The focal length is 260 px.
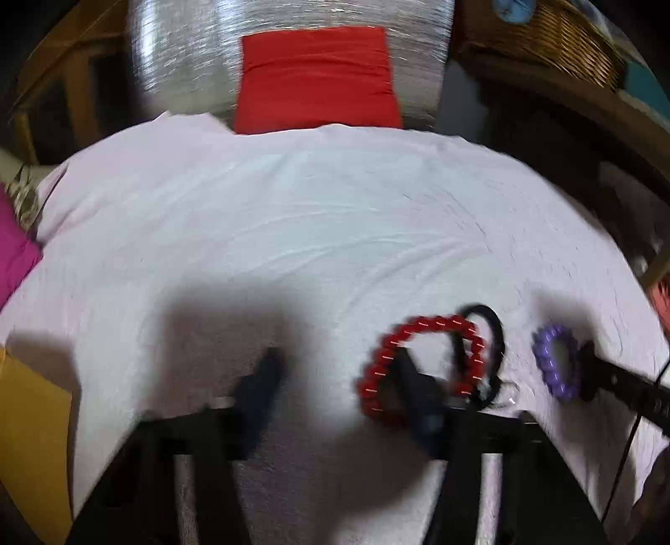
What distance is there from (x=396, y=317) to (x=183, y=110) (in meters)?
0.902

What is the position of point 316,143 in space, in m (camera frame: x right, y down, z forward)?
(-0.026, -0.205, 0.325)

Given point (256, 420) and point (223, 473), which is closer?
point (223, 473)

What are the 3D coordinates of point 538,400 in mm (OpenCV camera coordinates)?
(116, 64, 102)

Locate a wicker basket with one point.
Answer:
[540, 37]

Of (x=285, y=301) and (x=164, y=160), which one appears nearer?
(x=285, y=301)

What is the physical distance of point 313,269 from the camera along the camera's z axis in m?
0.159

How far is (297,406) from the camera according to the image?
106mm

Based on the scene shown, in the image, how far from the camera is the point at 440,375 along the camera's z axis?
0.116m

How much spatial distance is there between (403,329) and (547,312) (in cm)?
12.3

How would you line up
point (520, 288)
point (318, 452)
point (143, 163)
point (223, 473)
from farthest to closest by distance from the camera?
point (143, 163), point (520, 288), point (318, 452), point (223, 473)

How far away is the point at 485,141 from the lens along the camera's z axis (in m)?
0.722

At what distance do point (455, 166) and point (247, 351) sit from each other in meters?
0.340

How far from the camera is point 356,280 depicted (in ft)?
0.507

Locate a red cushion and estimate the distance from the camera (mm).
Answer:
(314, 79), 452 mm

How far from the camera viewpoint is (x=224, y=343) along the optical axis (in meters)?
0.125

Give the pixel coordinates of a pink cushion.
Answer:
[13, 255]

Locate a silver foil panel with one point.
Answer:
[180, 55]

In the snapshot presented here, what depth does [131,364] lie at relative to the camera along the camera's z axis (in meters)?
0.113

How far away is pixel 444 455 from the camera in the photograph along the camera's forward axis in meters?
0.062

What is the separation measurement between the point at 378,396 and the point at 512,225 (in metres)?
0.220
